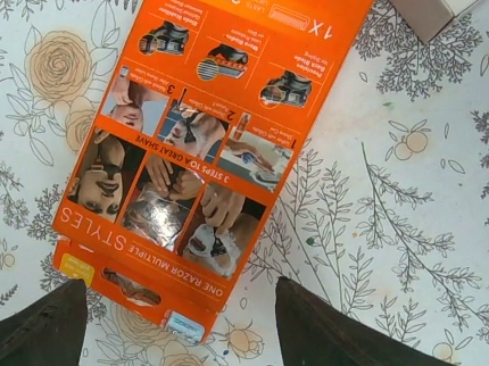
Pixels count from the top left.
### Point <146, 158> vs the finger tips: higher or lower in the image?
higher

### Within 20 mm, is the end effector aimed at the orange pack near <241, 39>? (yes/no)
no

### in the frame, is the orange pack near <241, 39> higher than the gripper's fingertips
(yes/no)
yes

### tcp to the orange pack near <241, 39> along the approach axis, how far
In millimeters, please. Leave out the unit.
118

